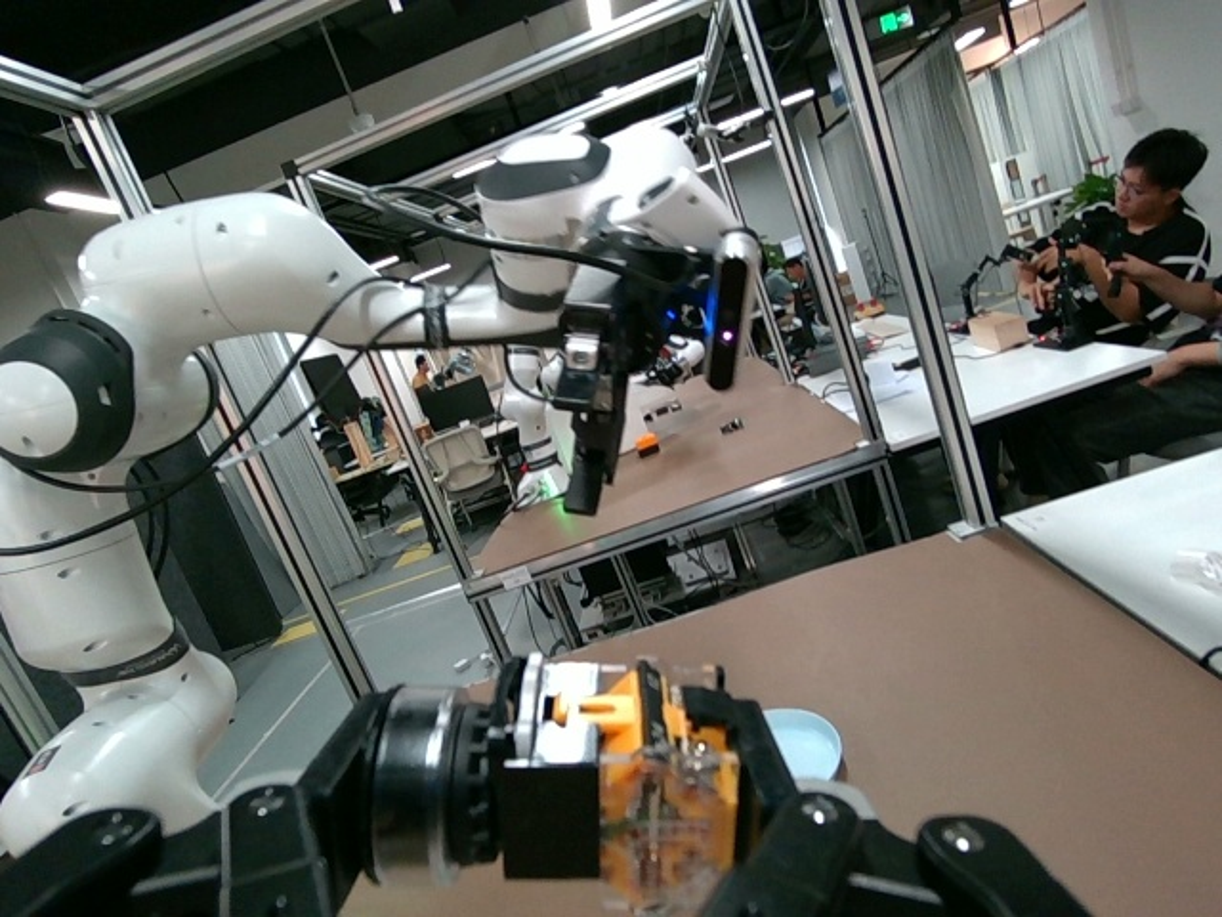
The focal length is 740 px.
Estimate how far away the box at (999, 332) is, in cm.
243.7
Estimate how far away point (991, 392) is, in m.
2.08
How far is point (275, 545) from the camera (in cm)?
130.9
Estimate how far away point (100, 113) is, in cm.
117.3
